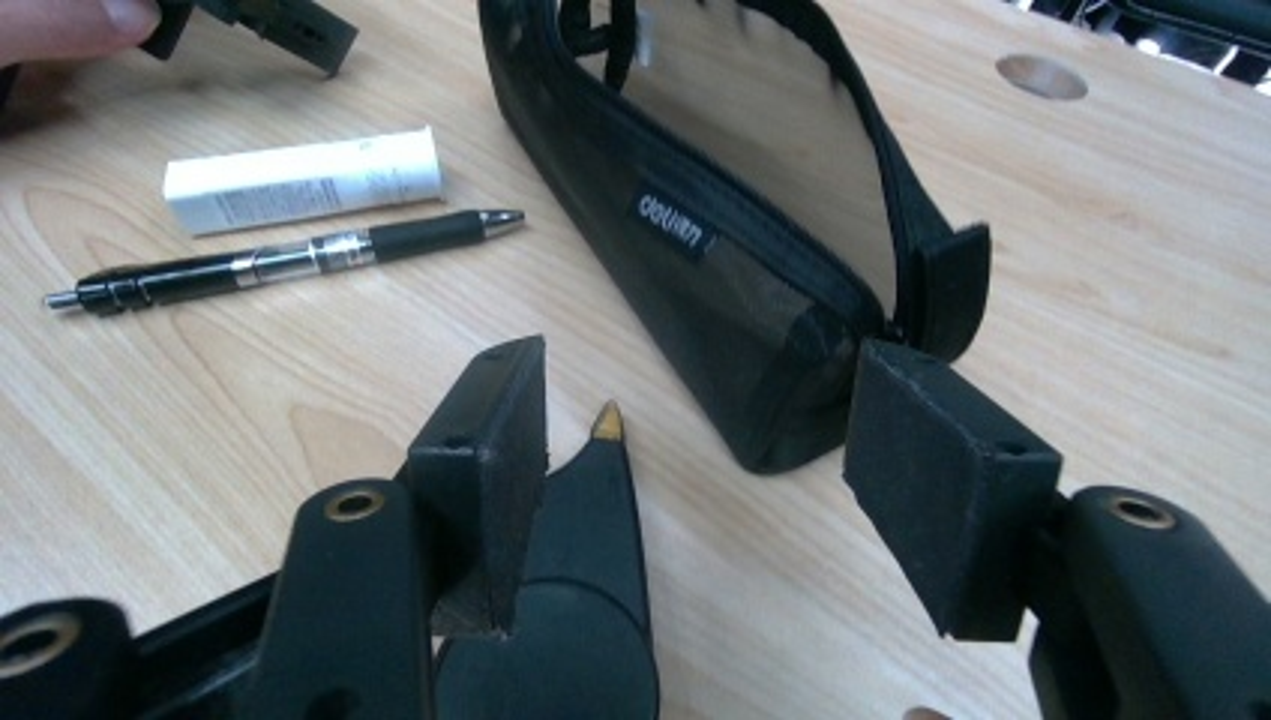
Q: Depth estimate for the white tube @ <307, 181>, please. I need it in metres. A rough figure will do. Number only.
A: 0.22
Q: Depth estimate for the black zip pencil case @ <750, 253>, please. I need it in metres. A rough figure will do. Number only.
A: 0.15
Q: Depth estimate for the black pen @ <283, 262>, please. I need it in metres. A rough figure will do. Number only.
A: 0.21
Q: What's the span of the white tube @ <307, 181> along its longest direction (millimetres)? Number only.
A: 89
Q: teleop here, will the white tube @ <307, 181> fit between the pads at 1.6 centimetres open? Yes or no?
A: No
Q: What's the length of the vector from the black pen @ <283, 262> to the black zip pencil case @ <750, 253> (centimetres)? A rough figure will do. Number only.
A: 16
